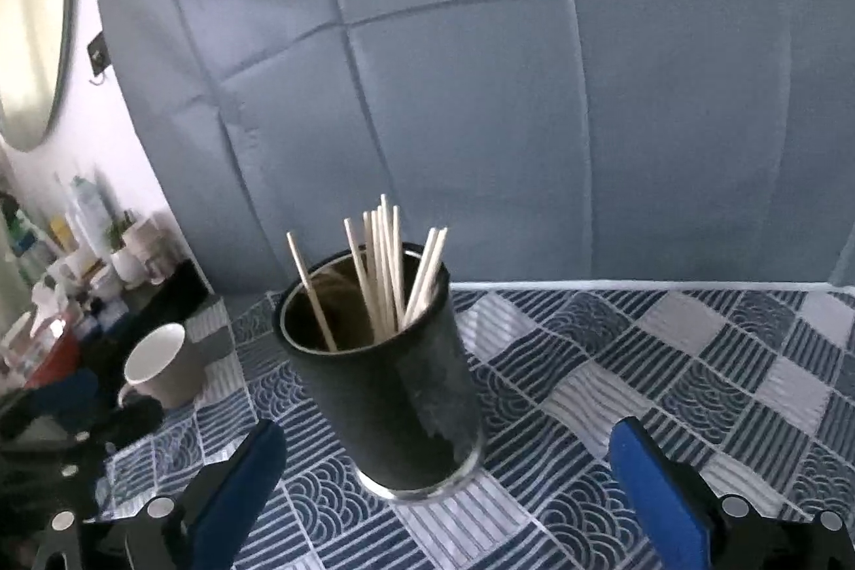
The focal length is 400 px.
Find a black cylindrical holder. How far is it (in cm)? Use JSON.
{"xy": [401, 407], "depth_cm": 22.1}
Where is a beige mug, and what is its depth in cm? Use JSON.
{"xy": [165, 369], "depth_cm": 36.7}
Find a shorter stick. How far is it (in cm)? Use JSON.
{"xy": [303, 274], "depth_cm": 25.0}
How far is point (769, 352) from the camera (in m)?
0.309
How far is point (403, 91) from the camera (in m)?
0.336
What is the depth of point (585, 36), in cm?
26.6
